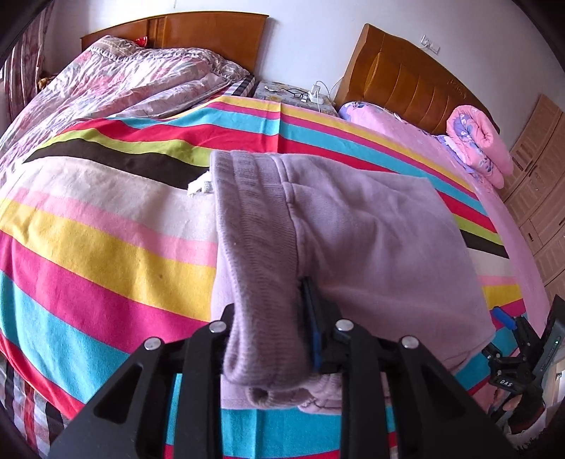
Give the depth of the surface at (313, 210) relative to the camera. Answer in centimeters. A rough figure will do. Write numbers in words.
Fifteen centimetres
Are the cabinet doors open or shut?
The wooden cabinet doors on the right look shut.
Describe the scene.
A bedroom with wooden headboards is seen from above a bed, where a muted purple garment lies on a colourful striped cover. Black gripper fingers reach in from the bottom and hold part of the fabric. Another black gripper is visible at the right edge, and wooden cabinets stand behind it.
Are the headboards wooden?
Yes, the headboards look like brown wood.
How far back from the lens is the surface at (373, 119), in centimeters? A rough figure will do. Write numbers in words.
Ninety-six centimetres
